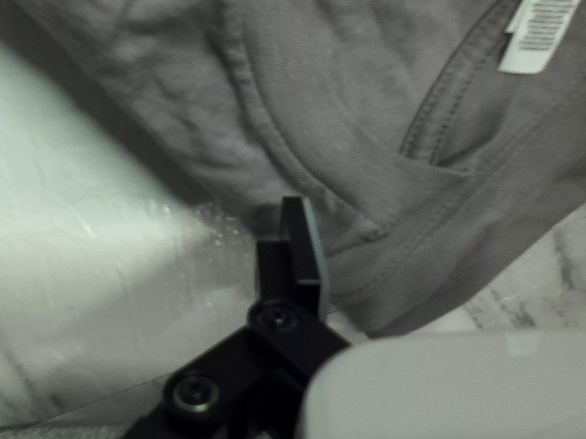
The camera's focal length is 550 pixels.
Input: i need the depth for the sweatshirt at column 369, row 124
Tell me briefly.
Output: Somewhere near 15.6 centimetres.
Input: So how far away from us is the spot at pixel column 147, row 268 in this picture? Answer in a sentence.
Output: I'd estimate 18.5 centimetres.
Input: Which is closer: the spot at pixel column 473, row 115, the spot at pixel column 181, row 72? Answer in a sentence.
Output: The spot at pixel column 181, row 72 sits closer.
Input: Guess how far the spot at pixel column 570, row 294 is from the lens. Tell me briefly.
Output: 26.0 centimetres or so.
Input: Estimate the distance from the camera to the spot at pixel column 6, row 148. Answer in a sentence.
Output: The camera is 15.4 centimetres from the spot at pixel column 6, row 148.
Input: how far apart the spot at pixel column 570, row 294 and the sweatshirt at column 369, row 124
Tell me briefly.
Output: Best guess: 15.7 centimetres.
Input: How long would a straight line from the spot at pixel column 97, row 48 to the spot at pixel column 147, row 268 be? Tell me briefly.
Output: Approximately 8.3 centimetres.
